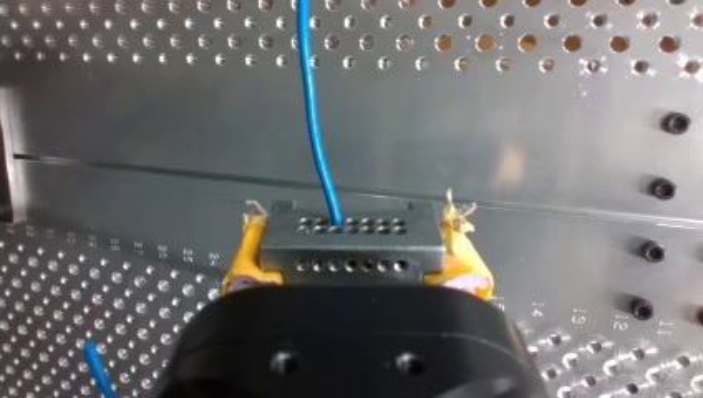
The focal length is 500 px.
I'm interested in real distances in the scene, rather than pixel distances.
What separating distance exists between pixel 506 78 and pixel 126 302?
0.295m

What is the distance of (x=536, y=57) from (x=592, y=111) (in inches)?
1.46

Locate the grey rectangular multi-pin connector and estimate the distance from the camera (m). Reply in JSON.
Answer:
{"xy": [349, 241], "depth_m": 0.113}

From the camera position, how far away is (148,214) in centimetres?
33.6

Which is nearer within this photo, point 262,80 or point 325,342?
point 325,342

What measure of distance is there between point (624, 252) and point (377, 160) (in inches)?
5.22

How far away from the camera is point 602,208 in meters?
0.244

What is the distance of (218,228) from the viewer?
0.320 m

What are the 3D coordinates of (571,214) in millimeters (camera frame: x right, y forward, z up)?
(111, 250, -5)

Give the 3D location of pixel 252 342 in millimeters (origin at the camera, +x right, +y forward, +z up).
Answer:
(-15, 76, -21)

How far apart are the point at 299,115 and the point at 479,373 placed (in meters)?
0.232

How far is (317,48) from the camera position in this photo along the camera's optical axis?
0.273m

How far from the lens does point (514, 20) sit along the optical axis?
23.9 cm

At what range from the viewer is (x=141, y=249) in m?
0.344

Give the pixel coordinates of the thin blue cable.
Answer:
(312, 106)

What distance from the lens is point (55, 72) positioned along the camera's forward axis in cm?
33.6

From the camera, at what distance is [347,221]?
0.121 meters

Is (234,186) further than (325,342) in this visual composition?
Yes

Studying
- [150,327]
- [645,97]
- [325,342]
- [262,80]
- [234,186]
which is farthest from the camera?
[150,327]
